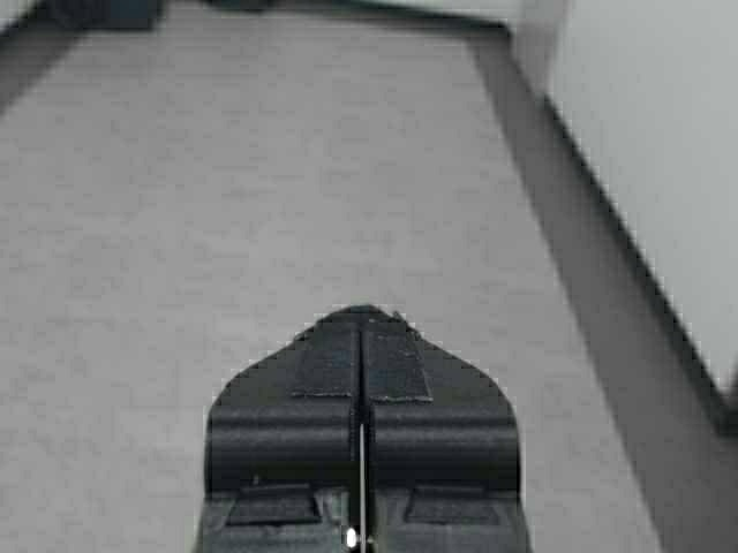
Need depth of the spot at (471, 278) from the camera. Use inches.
86.4 in

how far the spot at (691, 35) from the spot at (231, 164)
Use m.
1.454 m

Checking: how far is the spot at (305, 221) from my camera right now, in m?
2.318 m

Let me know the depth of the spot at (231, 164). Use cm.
255.7 cm

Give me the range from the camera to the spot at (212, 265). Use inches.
80.9 in

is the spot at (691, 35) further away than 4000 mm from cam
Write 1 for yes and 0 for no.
0

